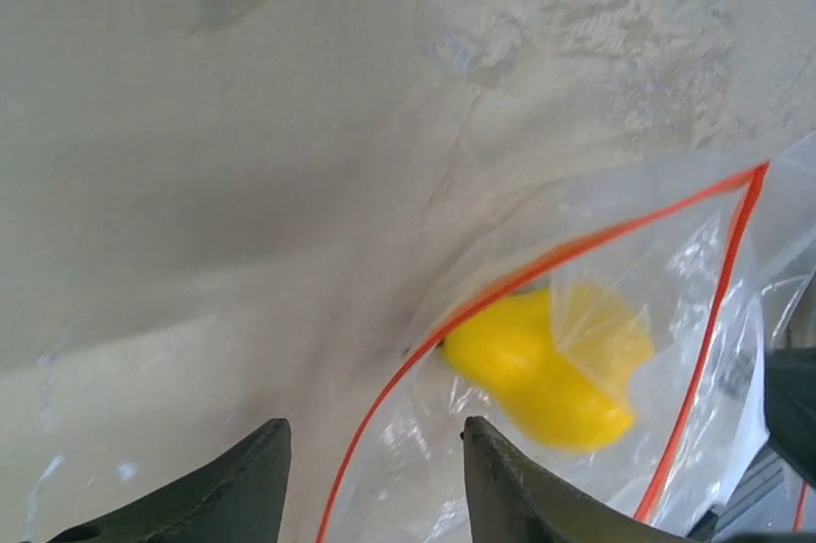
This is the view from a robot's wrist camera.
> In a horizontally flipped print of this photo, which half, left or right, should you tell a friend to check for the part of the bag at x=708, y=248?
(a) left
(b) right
a
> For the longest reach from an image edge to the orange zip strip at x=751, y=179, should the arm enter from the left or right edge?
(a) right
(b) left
b
